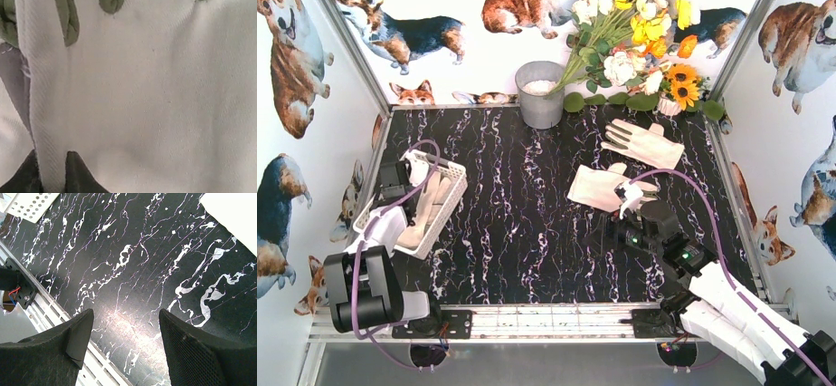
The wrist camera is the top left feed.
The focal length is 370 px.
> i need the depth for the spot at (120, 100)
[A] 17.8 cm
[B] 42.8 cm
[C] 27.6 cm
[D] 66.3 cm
[A] 17.8 cm
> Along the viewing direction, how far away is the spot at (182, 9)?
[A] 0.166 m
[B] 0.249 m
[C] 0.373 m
[A] 0.166 m
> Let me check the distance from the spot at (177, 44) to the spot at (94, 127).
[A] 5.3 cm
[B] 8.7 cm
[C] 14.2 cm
[A] 5.3 cm
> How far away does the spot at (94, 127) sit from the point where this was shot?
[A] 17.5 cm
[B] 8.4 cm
[A] 17.5 cm
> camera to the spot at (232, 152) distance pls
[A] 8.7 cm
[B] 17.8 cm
[B] 17.8 cm
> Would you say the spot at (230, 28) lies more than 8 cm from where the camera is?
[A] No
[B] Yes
[B] Yes
